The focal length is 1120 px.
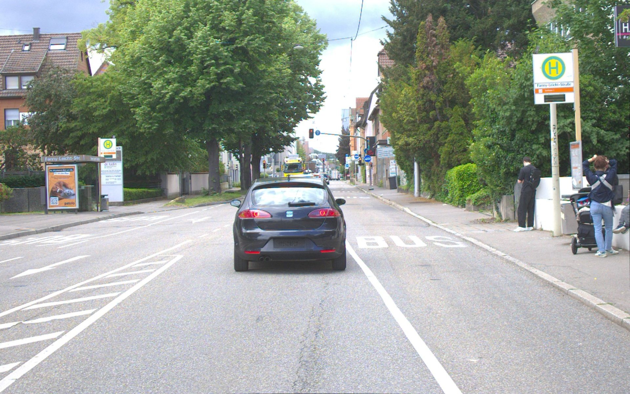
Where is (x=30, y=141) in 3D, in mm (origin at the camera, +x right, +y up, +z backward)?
(-19333, 3484, -76966)

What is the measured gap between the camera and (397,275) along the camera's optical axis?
1577cm

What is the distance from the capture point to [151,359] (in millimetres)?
8700

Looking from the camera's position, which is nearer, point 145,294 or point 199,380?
point 199,380

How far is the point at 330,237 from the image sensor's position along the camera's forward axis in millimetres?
16292

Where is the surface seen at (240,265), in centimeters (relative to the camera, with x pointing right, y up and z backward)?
(-111, -110, -1725)

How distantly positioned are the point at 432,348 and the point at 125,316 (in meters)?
3.60

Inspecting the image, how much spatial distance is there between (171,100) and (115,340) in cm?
5969

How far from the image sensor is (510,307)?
1192 cm

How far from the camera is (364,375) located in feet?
26.3

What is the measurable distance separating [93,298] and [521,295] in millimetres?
4994

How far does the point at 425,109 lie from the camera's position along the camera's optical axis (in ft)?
153

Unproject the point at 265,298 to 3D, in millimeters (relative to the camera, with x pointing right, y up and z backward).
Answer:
(-541, -1202, -12870)

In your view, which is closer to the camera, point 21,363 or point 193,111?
point 21,363

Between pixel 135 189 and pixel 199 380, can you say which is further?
pixel 135 189

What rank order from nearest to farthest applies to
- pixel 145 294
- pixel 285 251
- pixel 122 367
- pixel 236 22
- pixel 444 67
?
1. pixel 122 367
2. pixel 145 294
3. pixel 285 251
4. pixel 444 67
5. pixel 236 22

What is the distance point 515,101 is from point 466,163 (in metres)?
13.5

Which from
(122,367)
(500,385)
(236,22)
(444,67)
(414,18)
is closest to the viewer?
(500,385)

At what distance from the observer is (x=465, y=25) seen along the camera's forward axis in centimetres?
5613

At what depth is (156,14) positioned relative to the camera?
69790 mm

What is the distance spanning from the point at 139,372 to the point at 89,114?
6715 cm

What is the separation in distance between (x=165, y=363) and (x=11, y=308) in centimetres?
431

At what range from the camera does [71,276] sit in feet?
53.7
